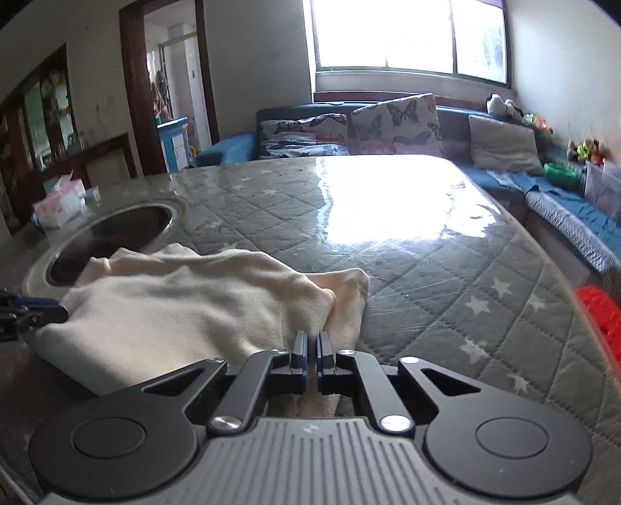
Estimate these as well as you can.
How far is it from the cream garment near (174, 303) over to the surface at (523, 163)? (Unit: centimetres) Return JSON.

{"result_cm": 207.7}

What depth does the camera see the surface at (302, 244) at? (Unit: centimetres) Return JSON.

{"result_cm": 28.2}

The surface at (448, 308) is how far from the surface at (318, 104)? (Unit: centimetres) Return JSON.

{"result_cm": 193.7}

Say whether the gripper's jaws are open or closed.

The gripper's jaws are closed, or very nearly so, with only a thin gap between the fingertips.

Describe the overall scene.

A black gripper reaches over a table with a grey, quilted-looking cover patterned with stars, where a cream cloth lies crumpled. Behind the table is a blue sofa with patterned cushions under a bright window, with some toys at the right. A doorway and a dark wooden cabinet are on the left.

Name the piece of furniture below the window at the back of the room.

It is a blue sofa with cushions on it.

